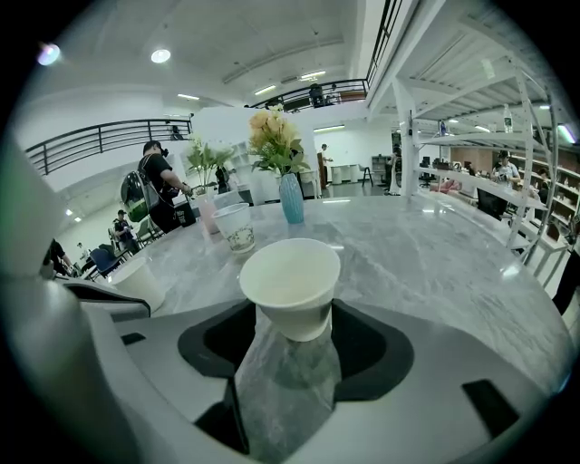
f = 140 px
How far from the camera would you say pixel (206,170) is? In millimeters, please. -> 352 millimeters
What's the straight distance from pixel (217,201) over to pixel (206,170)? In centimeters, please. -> 123.0 centimeters
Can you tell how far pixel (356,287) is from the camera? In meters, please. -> 0.149 meters
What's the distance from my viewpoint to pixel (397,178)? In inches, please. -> 109.7 inches
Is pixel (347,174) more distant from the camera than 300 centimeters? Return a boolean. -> true
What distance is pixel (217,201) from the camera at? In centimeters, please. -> 141.3 centimeters
